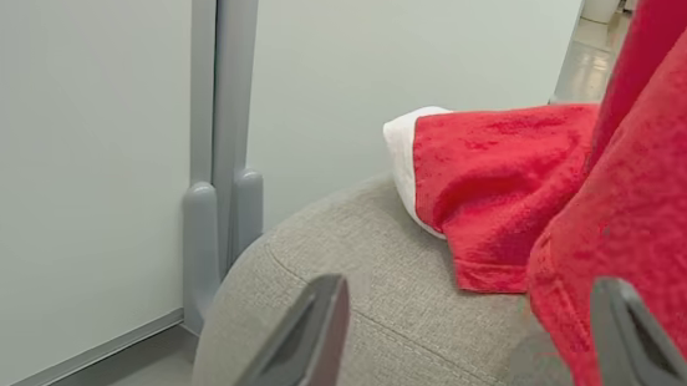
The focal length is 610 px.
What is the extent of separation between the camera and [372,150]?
0.94 m

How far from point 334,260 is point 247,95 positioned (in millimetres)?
362

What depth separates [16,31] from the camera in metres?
0.51

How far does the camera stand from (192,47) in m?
0.64

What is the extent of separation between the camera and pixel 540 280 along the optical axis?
25.2 centimetres

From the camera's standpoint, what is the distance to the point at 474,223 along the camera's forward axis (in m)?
0.37

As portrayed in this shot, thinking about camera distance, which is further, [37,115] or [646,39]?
[37,115]

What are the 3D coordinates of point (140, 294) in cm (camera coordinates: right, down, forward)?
(-21.6, 11.1, 69.3)

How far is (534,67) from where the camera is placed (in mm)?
1284

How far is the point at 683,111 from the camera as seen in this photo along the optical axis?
0.20 meters

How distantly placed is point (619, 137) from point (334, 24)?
59.2 centimetres

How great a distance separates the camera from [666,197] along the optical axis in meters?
0.20

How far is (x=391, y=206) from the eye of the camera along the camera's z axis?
0.45m

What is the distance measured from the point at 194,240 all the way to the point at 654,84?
1.898 ft

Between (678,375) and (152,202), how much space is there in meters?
0.64

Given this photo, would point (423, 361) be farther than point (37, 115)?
No

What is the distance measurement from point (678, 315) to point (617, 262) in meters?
0.03

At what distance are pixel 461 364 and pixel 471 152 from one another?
0.13 metres

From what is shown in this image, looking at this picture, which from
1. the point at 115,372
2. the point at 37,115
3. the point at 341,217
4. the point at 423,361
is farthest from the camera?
the point at 115,372

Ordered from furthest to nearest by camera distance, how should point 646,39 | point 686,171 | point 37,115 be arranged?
1. point 37,115
2. point 646,39
3. point 686,171

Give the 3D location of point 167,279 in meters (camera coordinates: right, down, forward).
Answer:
(-0.193, 0.098, 0.716)

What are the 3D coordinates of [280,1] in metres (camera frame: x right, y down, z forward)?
(-0.063, -0.204, 0.698)
